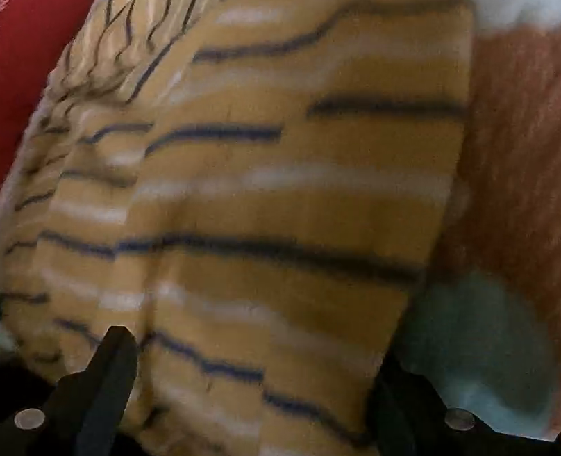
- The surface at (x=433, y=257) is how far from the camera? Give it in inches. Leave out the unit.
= 4.1
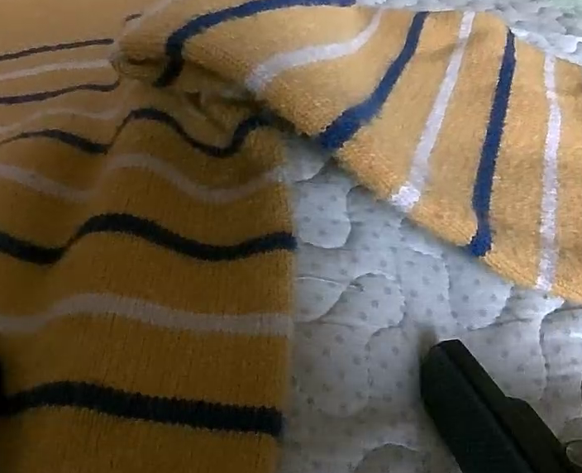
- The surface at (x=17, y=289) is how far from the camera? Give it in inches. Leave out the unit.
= 4.2
